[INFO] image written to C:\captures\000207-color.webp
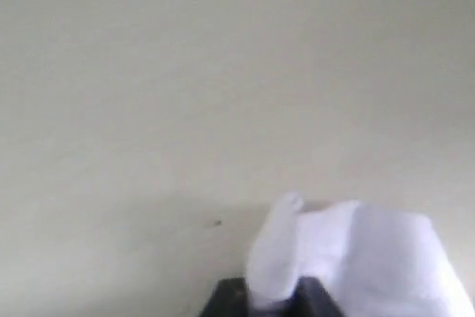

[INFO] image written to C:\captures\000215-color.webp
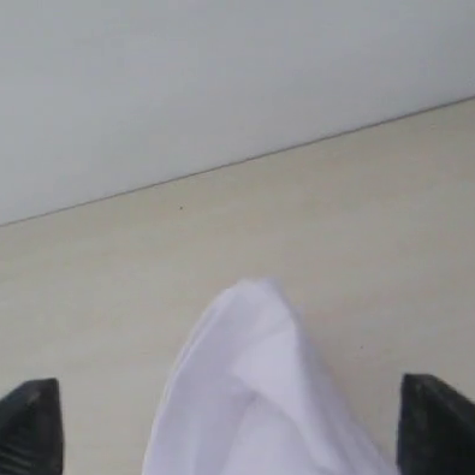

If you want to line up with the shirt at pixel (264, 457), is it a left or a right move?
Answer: right
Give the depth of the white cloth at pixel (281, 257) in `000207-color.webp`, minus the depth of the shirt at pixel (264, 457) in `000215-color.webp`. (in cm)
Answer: -10.8 cm
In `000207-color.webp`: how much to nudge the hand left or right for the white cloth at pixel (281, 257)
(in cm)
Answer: right 0.3 cm
